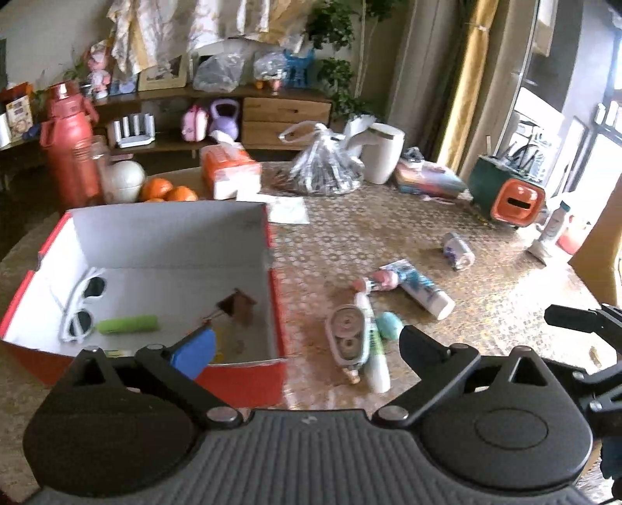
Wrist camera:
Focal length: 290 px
Relative to the camera, the tubes at (376,363) sit at a depth of 302 mm.
The image puts the spot at pixel (135,315) at a depth of 313 mm.
Of the spot at pixel (554,279) and the spot at pixel (276,324), the one farther from the camera is the spot at pixel (554,279).
The actual distance between the spot at pixel (309,131) and the tubes at (376,363) is close to 466 mm.
In the comparison between the spot at pixel (177,171) and the spot at pixel (89,249), the closer to the camera is the spot at pixel (89,249).
Seen from the camera, the spot at pixel (422,210) lies at a depth of 622 mm.
Between the spot at pixel (422,210) and the spot at pixel (135,315), the distance is 595 mm.
Measured point to point, the spot at pixel (554,279) and the spot at pixel (177,171) are 923 mm apart.
